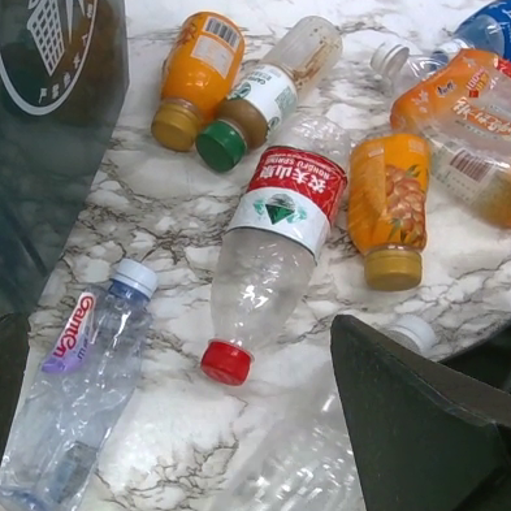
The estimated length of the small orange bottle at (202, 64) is 0.12 m.
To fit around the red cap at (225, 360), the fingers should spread 0.03 m.
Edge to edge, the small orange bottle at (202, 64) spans 0.06 m.
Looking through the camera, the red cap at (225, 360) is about 0.32 m away.
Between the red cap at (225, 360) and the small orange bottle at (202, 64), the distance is 0.25 m.
